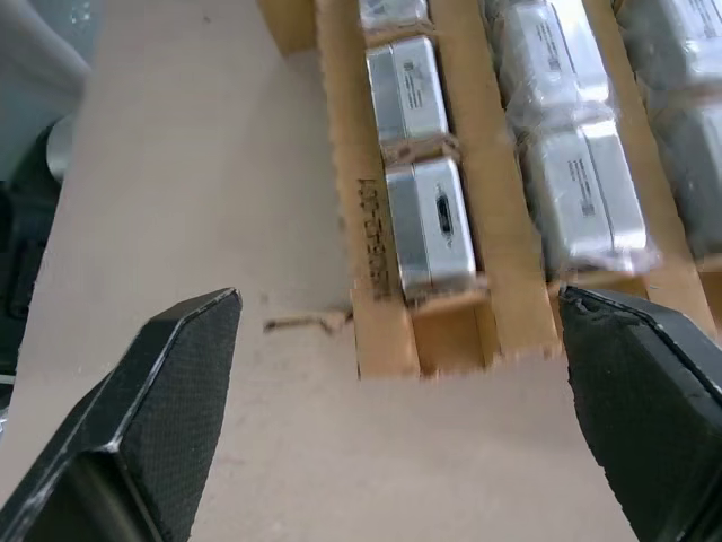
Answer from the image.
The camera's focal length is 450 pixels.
the spot at pixel <156, 514> range from camera = 6.2 cm.
depth reading for the spot at pixel <387, 235> = 14.6 cm.
the spot at pixel <417, 99> camera depth = 14.8 cm.
depth reading for the spot at pixel <675, 421> = 6.2 cm.
lens-to-spot at pixel <309, 465> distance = 16.2 cm.
